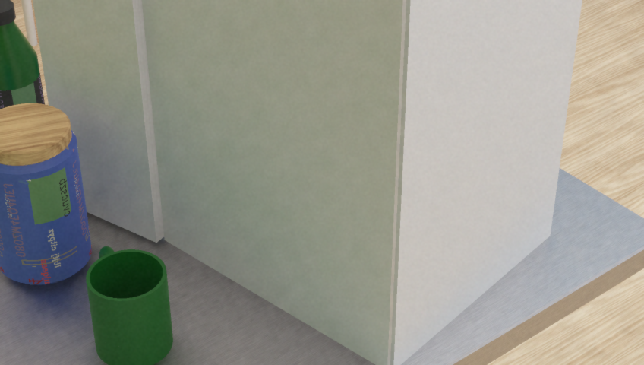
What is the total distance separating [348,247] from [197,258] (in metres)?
0.211

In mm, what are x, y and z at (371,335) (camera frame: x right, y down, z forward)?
(41, 126, 1013)

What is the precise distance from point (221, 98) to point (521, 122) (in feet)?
0.819

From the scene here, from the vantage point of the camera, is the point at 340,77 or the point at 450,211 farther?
the point at 450,211

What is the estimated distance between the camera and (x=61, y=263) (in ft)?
3.603

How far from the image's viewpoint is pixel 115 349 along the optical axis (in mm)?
1011

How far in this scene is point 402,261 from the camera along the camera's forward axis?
37.75 inches

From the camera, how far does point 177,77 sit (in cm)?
103.3

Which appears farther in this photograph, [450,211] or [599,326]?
[599,326]

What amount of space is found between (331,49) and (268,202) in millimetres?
184

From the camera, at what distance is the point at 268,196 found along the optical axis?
102.2cm

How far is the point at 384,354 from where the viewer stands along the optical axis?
3.323 ft

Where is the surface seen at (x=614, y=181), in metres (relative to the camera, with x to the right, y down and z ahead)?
(0.553, -0.002, 2.327)

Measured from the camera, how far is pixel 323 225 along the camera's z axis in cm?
99.0

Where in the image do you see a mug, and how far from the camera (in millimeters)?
(132, 318), 991 millimeters

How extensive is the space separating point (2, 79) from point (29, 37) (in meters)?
1.627

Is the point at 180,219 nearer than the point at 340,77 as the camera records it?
No

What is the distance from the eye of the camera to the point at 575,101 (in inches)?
100.75
